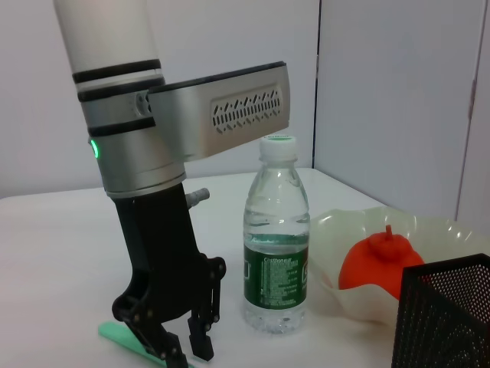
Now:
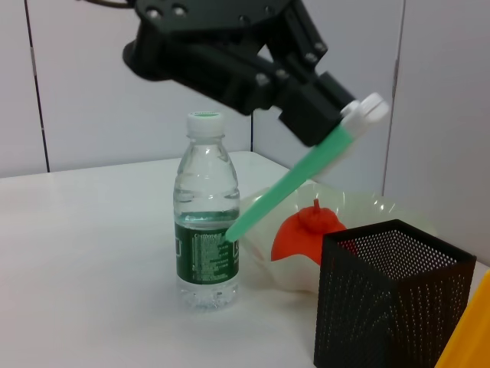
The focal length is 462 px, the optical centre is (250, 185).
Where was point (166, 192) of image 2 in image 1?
[229, 208]
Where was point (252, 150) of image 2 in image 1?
[313, 167]
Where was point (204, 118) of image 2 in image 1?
[277, 142]
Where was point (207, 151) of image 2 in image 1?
[279, 174]
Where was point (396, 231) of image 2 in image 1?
[480, 266]
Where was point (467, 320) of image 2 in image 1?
out of view
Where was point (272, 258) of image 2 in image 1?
[341, 286]
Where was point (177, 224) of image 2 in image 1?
[246, 246]
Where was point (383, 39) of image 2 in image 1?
[459, 58]
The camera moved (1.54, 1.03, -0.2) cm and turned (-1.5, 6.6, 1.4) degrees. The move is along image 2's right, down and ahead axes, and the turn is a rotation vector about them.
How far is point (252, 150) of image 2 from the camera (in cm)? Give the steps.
Match in image 1: (313, 167)
Lens distortion: small
Without the rotation = (313, 167) rotated by (1.5, -6.6, -1.4) degrees = (259, 154)
Shift in x = 259 − 252 = 7 px, too small to triangulate
Estimated depth ≈ 99.4 cm
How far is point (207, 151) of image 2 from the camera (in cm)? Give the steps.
Match in image 1: (279, 174)
Lens distortion: small
Without the rotation = (279, 174) rotated by (1.5, -6.6, -1.4) degrees = (225, 162)
Shift in x = 225 − 207 = 18 px
Pixels from centre = 225 − 250 = -25 px
Depth = (focal length × move right − pixels from centre × move ahead) / shift = (462 × 1.54 − (-25) × (-0.2)) / 18 = (711.48 − 5) / 18 = 706.48 / 18 = 39.2 cm
